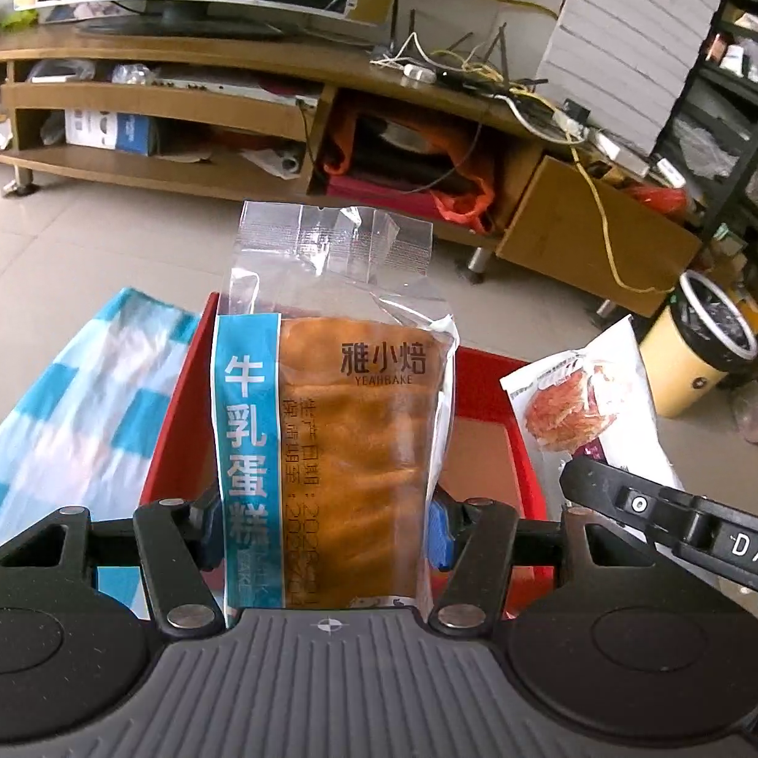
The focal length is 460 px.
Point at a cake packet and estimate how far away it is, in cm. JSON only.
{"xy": [335, 338], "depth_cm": 11.6}
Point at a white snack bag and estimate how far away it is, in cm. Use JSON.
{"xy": [587, 401], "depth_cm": 16.6}
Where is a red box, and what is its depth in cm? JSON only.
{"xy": [181, 468], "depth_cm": 25.3}
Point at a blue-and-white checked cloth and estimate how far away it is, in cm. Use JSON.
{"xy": [79, 441], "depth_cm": 28.8}
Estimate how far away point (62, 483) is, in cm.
26.5
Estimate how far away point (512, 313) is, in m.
0.965
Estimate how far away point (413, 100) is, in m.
0.689
